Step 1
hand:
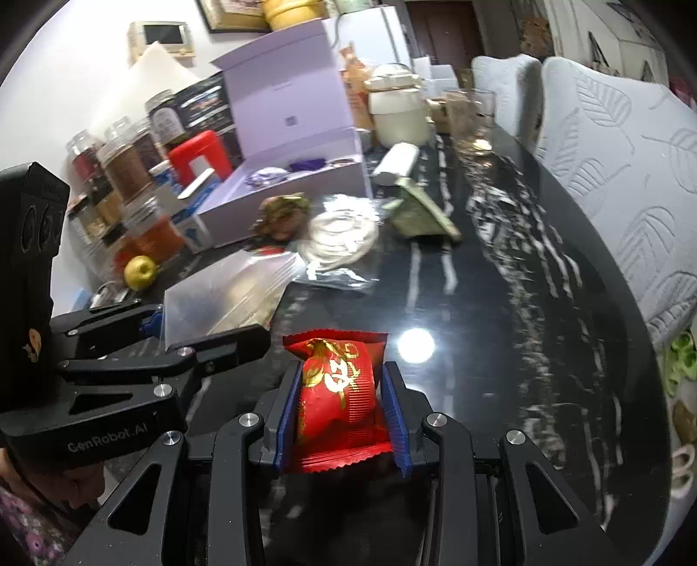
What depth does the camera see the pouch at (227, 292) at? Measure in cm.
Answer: Roughly 12.5 cm.
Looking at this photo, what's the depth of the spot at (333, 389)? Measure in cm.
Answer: Around 9.7 cm.
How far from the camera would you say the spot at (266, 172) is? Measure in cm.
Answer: Somewhere near 42.2 cm.
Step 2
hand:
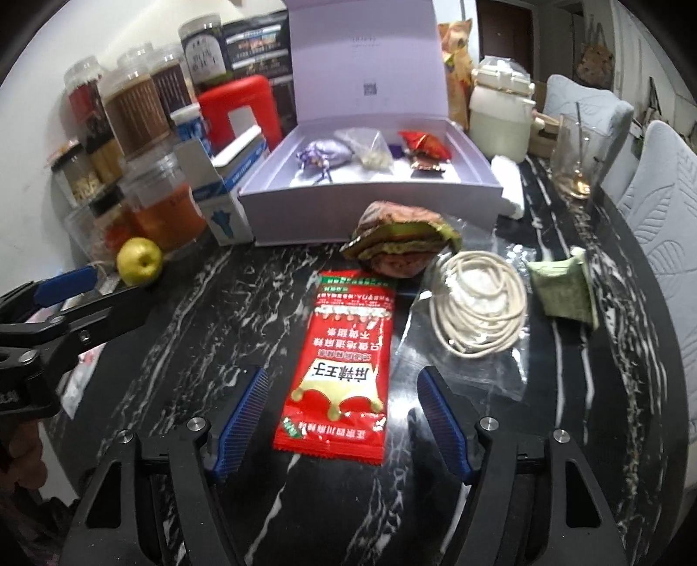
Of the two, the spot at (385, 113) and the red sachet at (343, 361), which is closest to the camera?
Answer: It looks like the red sachet at (343, 361) is nearer.
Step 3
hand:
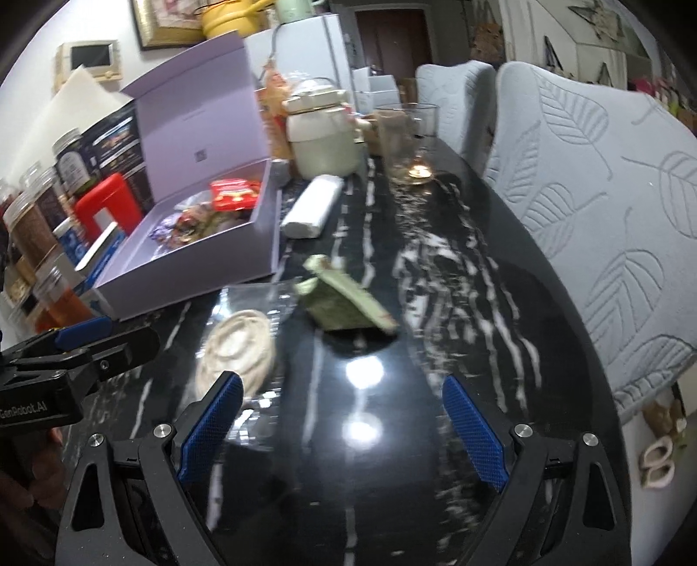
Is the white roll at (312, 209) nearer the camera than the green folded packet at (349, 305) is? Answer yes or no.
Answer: no
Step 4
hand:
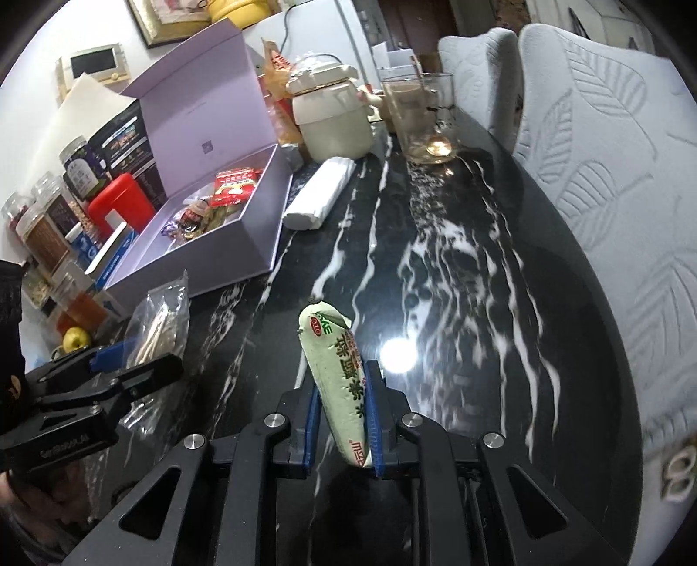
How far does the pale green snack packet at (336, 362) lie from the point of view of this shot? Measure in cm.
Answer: The pale green snack packet at (336, 362) sits about 9.5 cm away.
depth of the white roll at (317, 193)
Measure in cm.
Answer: Approximately 26.4 cm.
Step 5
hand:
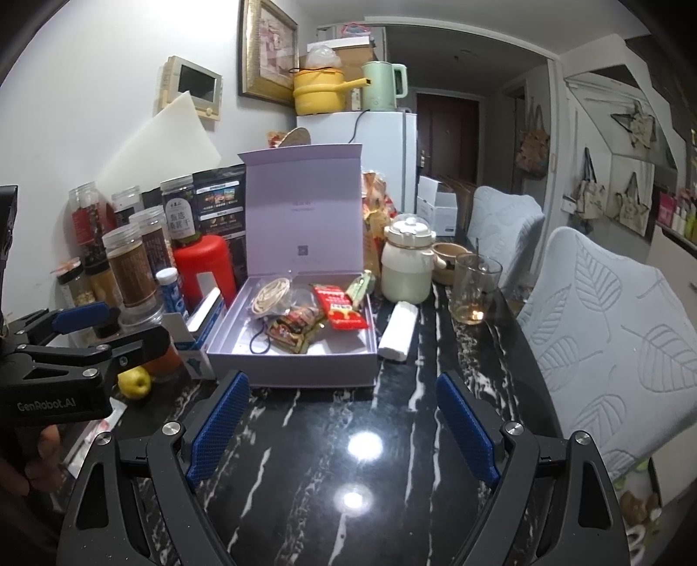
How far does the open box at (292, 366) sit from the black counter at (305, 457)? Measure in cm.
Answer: Estimated: 11.3 cm.
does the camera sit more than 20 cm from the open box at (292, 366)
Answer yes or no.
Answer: yes
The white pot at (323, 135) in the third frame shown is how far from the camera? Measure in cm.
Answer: About 31.9 cm from the camera.
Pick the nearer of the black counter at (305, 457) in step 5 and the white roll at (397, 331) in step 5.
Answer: The black counter, I think.
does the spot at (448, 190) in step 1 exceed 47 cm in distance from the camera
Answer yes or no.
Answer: no
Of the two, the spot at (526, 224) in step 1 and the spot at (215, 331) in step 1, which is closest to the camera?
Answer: The spot at (215, 331) in step 1 is in front.
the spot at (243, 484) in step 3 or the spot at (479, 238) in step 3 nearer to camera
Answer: It's the spot at (243, 484) in step 3.
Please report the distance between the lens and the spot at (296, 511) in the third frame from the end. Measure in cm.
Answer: 11.0 cm from the camera.
